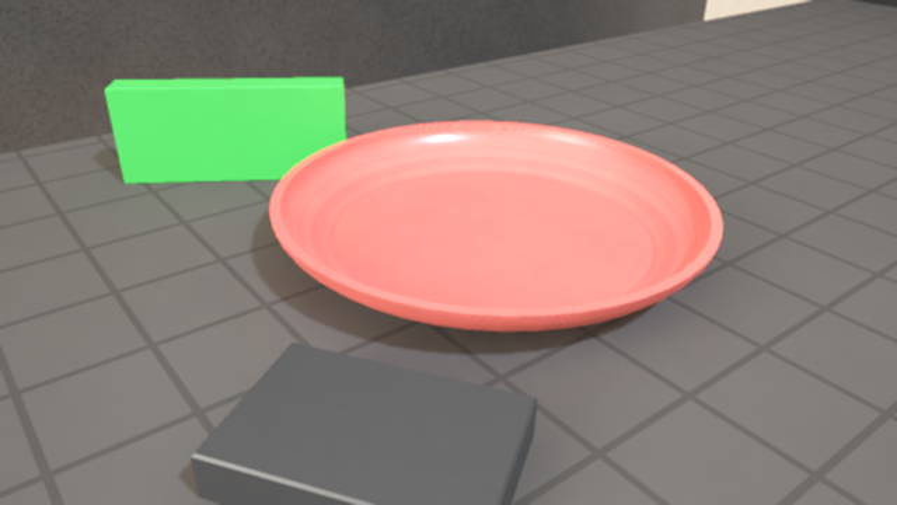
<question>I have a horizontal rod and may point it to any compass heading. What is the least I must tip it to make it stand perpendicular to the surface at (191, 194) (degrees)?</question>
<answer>90°.</answer>
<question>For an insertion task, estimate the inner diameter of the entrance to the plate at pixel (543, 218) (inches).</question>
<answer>7 inches.</answer>
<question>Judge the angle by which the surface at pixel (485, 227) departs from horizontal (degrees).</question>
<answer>0°.</answer>
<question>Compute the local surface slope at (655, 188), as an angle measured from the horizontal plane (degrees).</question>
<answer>42°.</answer>
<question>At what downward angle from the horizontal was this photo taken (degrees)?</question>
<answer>29°.</answer>
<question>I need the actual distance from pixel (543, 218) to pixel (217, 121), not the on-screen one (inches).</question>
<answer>7 inches.</answer>
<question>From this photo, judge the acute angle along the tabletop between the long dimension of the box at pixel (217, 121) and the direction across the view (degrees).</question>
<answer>6°.</answer>
